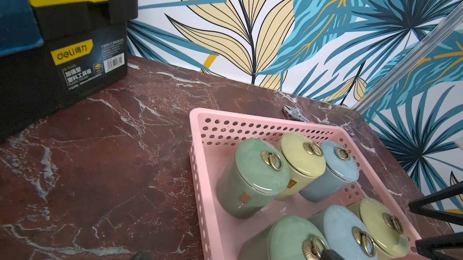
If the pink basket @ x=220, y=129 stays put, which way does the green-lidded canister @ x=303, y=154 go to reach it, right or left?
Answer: left
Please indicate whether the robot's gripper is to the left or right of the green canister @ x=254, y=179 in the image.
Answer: left
